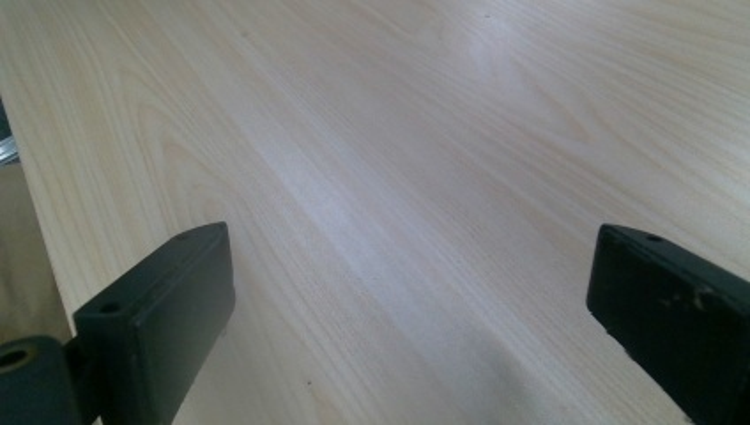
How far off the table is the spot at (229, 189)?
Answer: Its height is 0.000 meters.
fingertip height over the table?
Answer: I'd estimate 0.050 meters.
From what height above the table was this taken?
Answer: The camera is at 0.150 meters.
